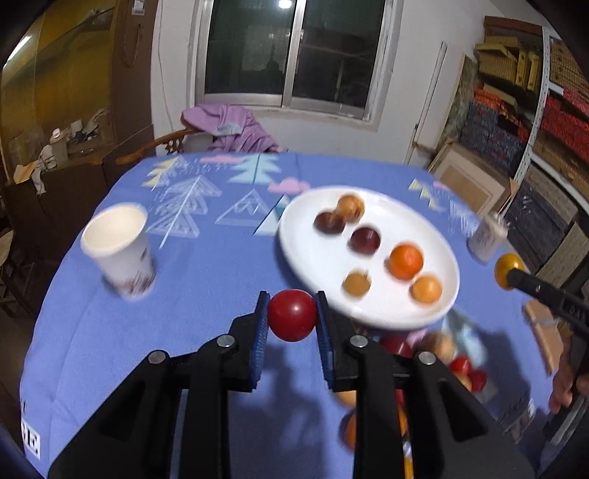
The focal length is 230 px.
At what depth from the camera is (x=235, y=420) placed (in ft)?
0.447

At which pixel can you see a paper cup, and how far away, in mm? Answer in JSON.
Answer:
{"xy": [120, 251], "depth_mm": 153}

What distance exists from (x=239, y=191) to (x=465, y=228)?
0.497 meters

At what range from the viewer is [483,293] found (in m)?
0.269

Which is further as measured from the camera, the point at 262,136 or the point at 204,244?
the point at 262,136

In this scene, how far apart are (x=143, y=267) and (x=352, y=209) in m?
0.279

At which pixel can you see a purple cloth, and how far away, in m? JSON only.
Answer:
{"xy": [232, 125], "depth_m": 0.878}

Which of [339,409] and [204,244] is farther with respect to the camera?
[204,244]

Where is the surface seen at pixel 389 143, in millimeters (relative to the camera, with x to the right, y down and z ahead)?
(655, -659, 1305)

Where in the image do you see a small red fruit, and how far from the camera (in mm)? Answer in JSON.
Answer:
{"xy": [292, 315], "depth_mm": 102}

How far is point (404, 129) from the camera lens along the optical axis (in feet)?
4.041

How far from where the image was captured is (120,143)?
2.424ft

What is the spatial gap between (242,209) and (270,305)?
0.255 metres

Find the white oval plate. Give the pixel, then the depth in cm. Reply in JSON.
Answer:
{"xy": [313, 254], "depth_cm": 27.9}

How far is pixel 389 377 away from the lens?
2.21 inches

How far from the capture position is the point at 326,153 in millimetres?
1328

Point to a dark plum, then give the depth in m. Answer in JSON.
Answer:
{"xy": [365, 240], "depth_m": 0.271}

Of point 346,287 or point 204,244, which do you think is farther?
point 204,244

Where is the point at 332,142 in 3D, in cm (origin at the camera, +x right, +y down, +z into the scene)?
(25.4, -62.0, 128.2)

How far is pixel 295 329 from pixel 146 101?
137.9 cm

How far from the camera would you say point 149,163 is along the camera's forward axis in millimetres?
433

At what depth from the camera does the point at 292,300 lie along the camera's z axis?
10.6 cm
